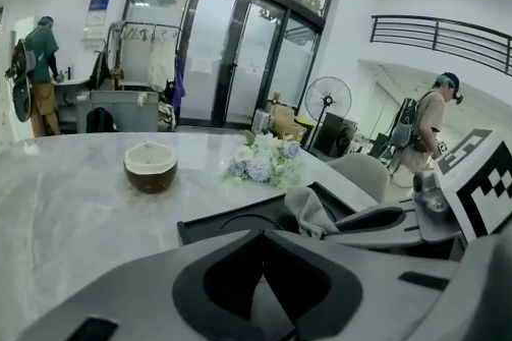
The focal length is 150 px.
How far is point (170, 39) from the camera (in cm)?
156.9
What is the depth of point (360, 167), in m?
0.70
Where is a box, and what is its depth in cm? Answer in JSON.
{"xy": [226, 224], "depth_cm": 16.7}
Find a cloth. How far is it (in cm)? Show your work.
Position in the image: (304, 207)
Edge pixels: (296, 220), (322, 205)
Span in the image = √((322 - 296)² + (220 - 205)²) = 30 px
True span ≈ 3.3 cm
Distance = focal length × true span / span in the image = 150 × 3.3 / 30 = 16.5 cm
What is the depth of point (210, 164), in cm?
39.4
